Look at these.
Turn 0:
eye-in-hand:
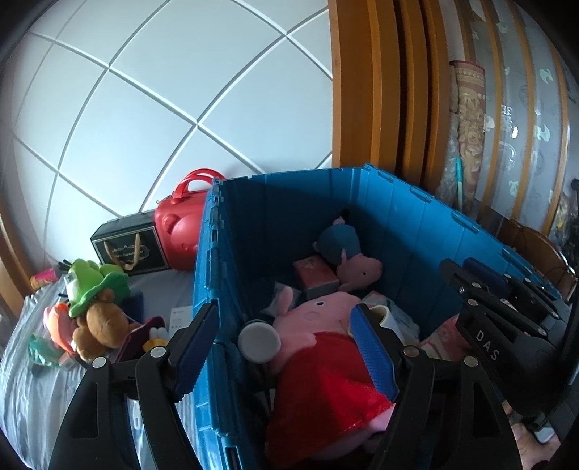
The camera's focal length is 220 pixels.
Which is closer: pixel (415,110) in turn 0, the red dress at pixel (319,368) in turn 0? red dress at pixel (319,368) in turn 0
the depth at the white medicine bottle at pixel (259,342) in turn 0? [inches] 6.3
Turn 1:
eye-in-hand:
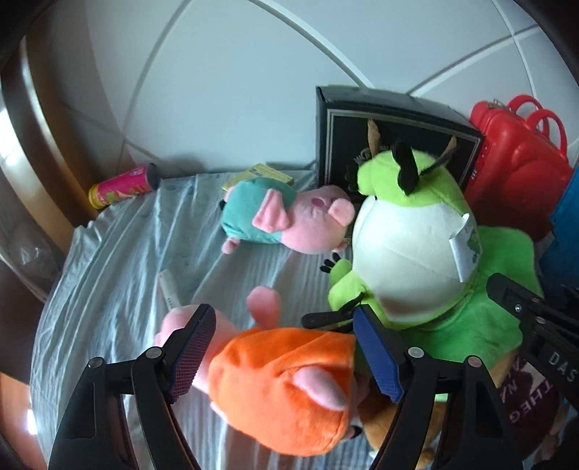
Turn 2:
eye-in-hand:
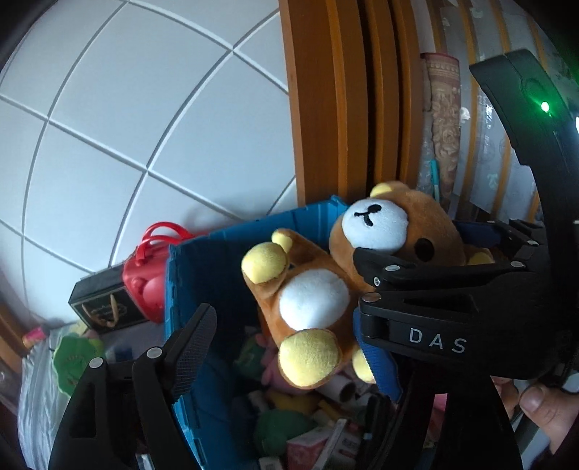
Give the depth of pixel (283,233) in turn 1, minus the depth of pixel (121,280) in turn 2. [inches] -10.3
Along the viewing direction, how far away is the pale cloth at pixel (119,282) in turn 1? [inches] 12.2
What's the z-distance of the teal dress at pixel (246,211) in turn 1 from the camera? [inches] 11.3
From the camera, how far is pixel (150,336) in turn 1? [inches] 9.7
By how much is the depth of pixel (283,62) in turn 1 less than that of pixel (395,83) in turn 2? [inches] 8.6
